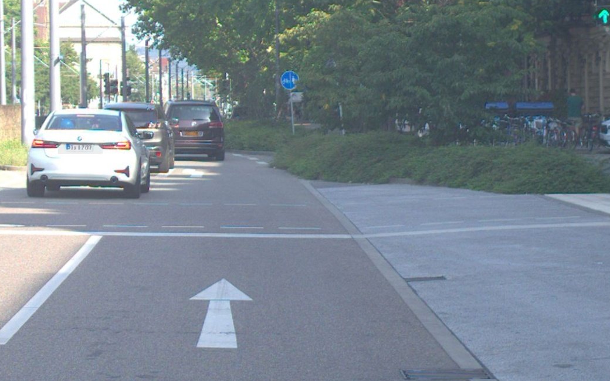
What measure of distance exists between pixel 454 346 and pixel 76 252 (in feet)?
24.7

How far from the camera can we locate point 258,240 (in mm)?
22051

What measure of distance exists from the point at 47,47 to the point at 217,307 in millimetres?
34121

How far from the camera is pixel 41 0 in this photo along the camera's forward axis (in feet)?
159

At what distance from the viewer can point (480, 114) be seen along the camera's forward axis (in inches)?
1468

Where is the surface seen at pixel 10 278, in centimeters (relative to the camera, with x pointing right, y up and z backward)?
(-252, -75, -1714)

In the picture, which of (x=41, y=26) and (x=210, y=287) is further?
(x=41, y=26)

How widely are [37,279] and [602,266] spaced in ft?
16.2

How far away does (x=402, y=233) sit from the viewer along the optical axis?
22944mm

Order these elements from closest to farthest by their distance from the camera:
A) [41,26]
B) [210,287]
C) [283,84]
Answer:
1. [210,287]
2. [41,26]
3. [283,84]

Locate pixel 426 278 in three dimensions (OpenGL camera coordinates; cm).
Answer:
(106, -77, -1775)

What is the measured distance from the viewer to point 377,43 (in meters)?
45.3

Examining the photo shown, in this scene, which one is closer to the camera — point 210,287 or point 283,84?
point 210,287

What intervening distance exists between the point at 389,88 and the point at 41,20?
11.5m

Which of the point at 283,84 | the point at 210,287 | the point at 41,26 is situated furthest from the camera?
the point at 283,84

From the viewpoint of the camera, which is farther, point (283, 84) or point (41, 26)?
point (283, 84)

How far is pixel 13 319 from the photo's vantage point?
1420cm

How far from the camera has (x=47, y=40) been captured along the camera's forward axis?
4849 centimetres

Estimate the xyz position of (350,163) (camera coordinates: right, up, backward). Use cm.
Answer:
(92, 54, -4056)

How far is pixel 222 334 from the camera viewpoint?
13418mm

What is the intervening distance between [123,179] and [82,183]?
119 cm

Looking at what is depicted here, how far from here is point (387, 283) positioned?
56.8 feet

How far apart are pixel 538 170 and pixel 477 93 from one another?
688 cm
